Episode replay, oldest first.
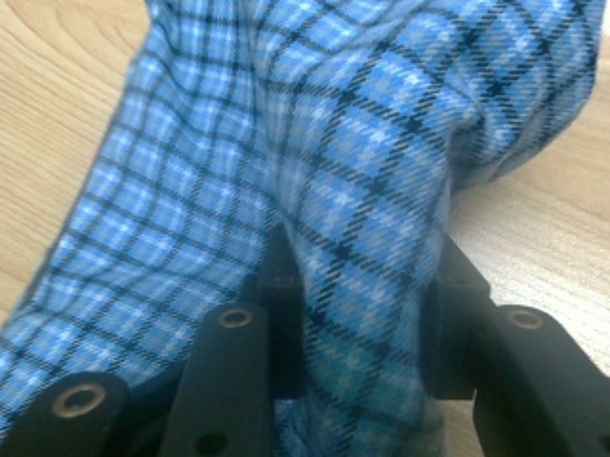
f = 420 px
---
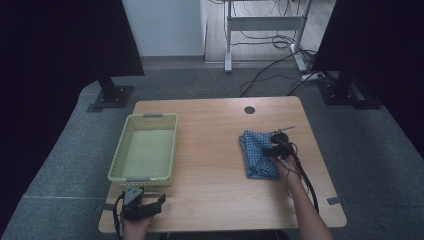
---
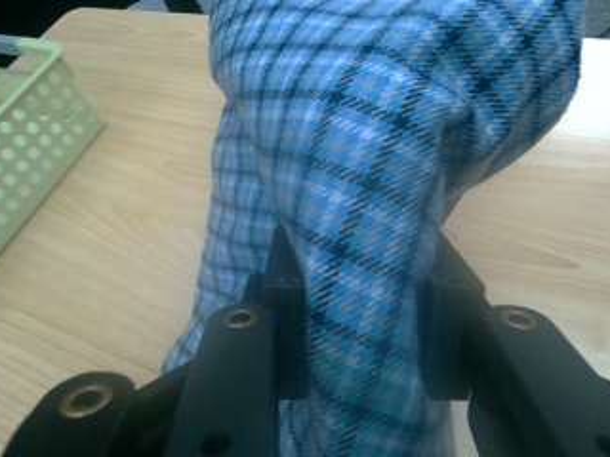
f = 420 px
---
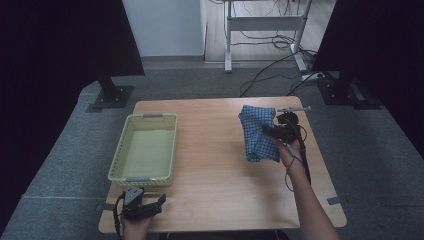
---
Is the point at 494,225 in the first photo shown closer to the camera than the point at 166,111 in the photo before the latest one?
yes
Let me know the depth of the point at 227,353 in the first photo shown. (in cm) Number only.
6.4
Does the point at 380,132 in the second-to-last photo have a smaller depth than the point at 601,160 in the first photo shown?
yes
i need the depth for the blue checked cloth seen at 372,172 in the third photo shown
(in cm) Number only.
6.8
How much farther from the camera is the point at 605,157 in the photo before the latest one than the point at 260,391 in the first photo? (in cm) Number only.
22.1
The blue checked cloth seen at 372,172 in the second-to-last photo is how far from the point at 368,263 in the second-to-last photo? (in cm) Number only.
1.5
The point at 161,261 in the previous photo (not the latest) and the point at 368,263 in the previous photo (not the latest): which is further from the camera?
point at 161,261 in the previous photo (not the latest)
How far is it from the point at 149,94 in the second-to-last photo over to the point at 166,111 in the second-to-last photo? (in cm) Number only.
4.1
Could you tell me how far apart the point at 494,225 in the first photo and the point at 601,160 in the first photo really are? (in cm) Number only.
4.0
